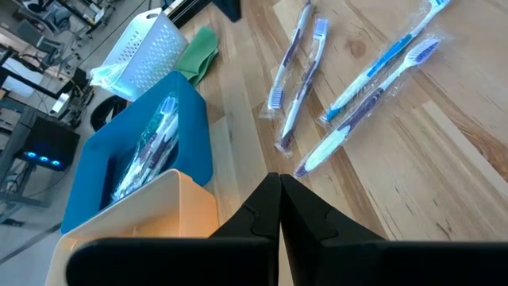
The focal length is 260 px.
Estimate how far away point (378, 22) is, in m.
0.299
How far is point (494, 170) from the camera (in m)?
0.183
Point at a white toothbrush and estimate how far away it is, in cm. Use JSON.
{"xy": [321, 22], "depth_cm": 33.4}
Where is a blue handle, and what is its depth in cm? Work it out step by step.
Position in the image: (401, 44)
Endpoints: (368, 76), (410, 34)
Apparent size = sqrt((410 - 368)^2 + (76 - 34)^2) = 59 px
Physical size: about 6.1 cm
Depth = focal length * physical size / apparent size = 260 * 6.1 / 59 = 26.9 cm
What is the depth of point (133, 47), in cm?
60.5
